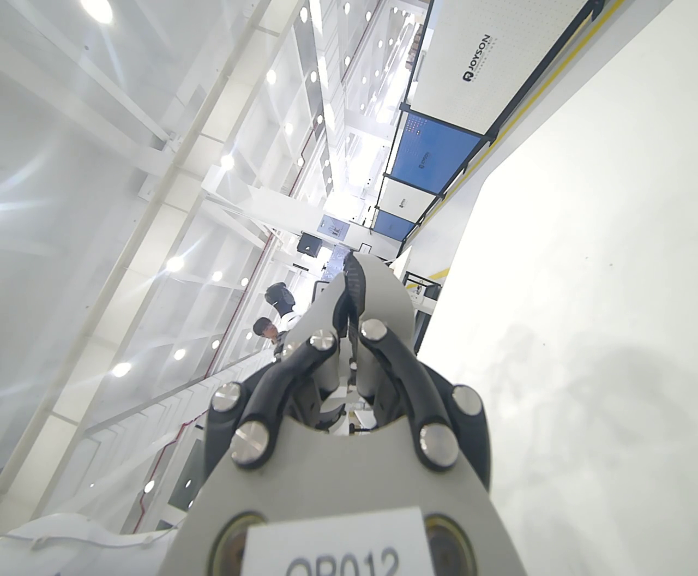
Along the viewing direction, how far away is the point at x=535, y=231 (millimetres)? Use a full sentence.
The point at x=535, y=231 lies at roughly 337 mm from the camera.
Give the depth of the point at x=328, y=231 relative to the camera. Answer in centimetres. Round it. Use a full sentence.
The camera sees the point at x=328, y=231 at a depth of 468 cm.
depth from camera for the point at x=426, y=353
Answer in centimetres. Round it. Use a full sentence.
From where the picture was taken, the point at x=426, y=353 is about 54 cm away.
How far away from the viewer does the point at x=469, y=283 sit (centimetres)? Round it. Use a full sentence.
The estimated depth of the point at x=469, y=283 from the camera is 47 cm.
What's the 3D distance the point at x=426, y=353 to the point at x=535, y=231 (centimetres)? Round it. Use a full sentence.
distance from the point at x=426, y=353 to the point at x=535, y=231 is roughly 32 cm
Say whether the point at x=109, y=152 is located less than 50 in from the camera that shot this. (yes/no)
no
